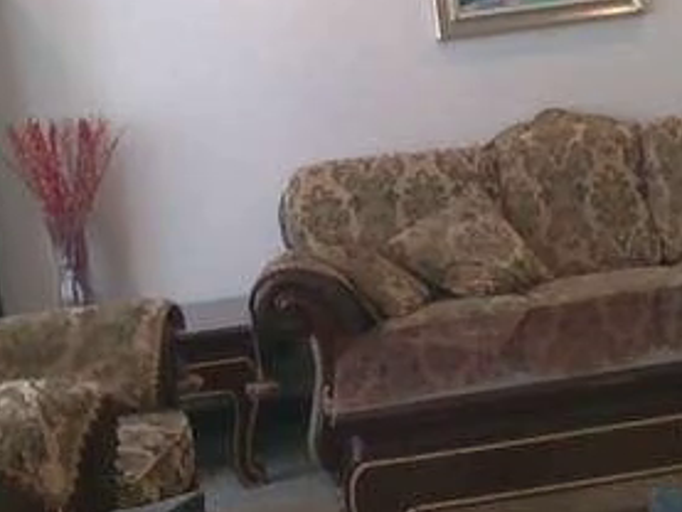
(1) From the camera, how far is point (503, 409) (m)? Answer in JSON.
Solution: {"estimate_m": 1.65}
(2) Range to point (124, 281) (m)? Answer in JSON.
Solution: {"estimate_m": 3.68}
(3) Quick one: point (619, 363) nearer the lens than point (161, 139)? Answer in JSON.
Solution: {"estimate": true}
